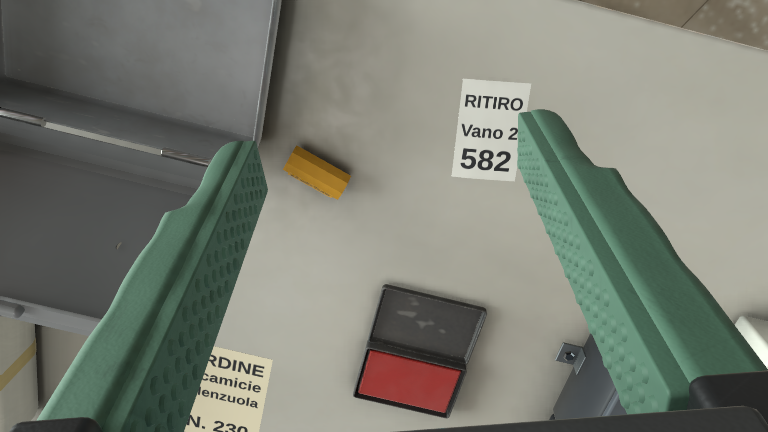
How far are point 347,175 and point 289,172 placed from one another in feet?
0.17

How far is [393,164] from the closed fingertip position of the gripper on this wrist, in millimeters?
364

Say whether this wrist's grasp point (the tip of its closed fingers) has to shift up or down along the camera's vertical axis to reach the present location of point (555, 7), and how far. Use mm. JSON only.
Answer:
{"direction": "up", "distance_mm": 149}

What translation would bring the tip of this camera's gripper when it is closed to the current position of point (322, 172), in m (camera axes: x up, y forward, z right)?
(0.020, 0.345, -0.056)

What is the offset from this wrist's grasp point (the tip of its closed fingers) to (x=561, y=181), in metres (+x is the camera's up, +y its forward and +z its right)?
(-0.011, -0.042, 0.037)

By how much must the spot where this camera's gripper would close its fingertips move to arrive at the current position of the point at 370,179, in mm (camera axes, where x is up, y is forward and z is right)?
(16, 370, -14)

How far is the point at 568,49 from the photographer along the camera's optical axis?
1.559 ft

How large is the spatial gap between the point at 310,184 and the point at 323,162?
0.076 feet

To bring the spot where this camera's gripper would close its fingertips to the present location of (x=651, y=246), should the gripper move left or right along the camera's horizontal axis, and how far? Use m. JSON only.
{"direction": "right", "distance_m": 0.046}

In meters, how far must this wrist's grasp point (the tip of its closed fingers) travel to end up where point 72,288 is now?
0.32

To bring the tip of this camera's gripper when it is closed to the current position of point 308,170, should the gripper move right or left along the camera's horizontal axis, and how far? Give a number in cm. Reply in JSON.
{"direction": "left", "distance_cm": 6.8}

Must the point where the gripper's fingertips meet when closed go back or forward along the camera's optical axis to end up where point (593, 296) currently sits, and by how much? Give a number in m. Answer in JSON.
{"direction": "back", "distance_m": 0.064}

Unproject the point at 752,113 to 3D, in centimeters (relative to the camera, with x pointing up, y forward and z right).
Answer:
(8.7, 48.8, 31.2)

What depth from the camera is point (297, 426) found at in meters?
0.68

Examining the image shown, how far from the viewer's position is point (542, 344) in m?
0.61

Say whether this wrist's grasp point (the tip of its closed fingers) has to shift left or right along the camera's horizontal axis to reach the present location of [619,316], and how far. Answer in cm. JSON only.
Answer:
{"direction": "right", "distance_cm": 3.6}

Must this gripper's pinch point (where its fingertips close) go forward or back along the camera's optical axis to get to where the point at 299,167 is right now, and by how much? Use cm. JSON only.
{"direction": "forward", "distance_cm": 34.1}

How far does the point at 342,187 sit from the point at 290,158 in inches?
2.06

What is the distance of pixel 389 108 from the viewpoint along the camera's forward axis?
0.51 m

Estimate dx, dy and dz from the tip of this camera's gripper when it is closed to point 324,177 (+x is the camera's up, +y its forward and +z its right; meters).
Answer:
(0.016, 0.345, -0.054)
